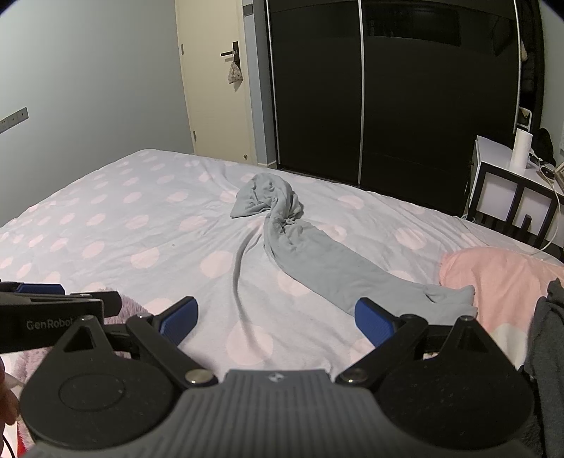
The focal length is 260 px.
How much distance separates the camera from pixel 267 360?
31.8 cm

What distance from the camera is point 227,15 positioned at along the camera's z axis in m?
1.454

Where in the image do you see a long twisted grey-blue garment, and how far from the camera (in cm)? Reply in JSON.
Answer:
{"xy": [317, 268], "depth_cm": 44.9}

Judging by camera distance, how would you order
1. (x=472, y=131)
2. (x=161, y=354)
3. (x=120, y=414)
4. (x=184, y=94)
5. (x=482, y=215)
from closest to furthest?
1. (x=120, y=414)
2. (x=161, y=354)
3. (x=482, y=215)
4. (x=472, y=131)
5. (x=184, y=94)

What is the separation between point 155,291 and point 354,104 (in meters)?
1.489

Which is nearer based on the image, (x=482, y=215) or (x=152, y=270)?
(x=152, y=270)

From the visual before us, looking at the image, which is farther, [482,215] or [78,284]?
[482,215]

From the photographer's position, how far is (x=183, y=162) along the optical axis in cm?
101.6

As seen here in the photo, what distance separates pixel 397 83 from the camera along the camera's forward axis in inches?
45.87

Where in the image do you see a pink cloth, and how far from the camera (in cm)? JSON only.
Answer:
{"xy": [501, 282], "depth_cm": 28.1}

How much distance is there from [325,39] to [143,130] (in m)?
1.659

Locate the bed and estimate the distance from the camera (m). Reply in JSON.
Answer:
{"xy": [106, 229], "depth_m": 0.627}

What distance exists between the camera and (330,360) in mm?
312

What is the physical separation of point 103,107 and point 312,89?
162.2 centimetres

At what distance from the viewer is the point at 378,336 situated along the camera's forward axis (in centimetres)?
10.2

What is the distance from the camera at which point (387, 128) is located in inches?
53.29

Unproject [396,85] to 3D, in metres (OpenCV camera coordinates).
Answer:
(0.653, -0.832, 1.174)

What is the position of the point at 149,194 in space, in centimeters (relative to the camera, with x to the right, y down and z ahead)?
(-42.5, -13.5, 78.2)

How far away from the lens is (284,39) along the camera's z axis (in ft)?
4.671

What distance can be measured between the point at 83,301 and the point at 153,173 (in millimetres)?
964
